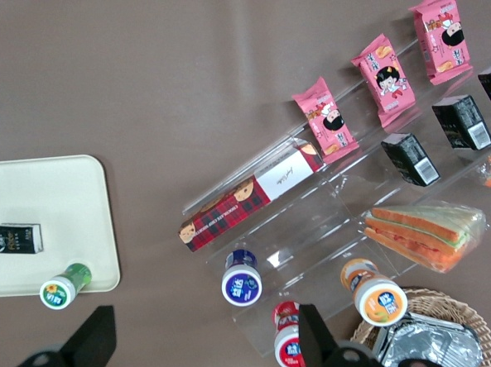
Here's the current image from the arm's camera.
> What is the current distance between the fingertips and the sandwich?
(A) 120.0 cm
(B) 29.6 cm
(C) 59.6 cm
(B)
